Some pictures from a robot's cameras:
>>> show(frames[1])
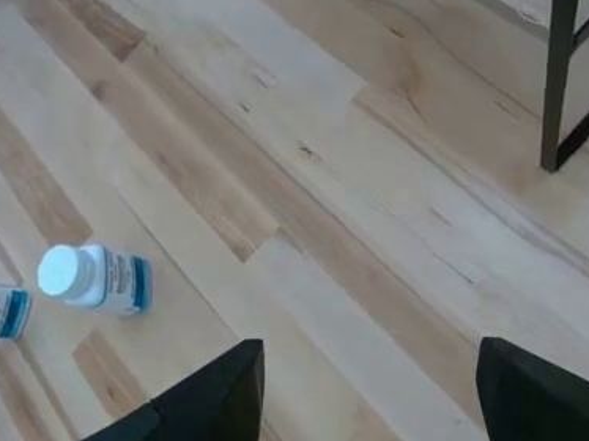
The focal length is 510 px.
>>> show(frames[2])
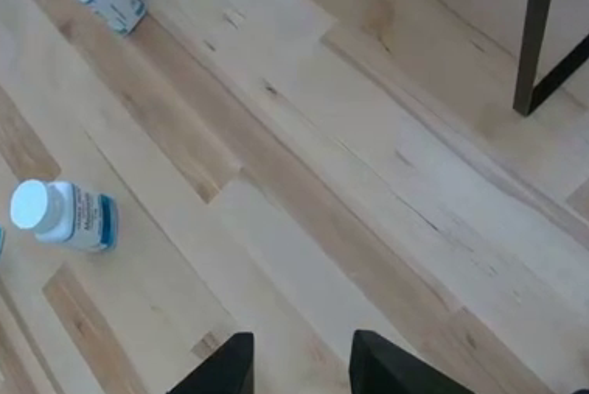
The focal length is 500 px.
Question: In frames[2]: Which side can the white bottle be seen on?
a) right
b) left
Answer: b

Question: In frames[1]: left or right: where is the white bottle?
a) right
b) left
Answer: b

